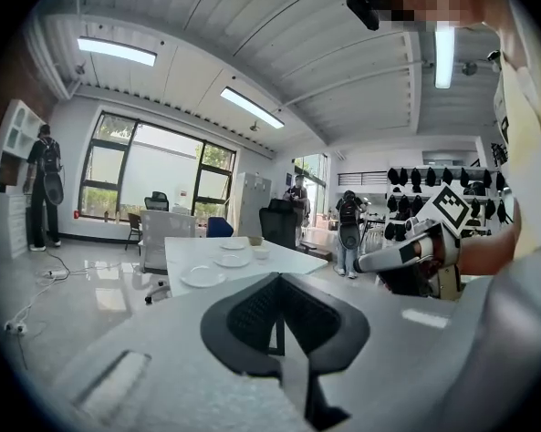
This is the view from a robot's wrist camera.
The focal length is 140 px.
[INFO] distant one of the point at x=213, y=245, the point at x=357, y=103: The point at x=357, y=103
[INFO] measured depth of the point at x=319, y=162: 5.1 meters
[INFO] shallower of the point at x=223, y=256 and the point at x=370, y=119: The point at x=223, y=256
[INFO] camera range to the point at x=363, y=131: 2.3 meters
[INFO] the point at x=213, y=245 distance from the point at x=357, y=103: 2.8 meters
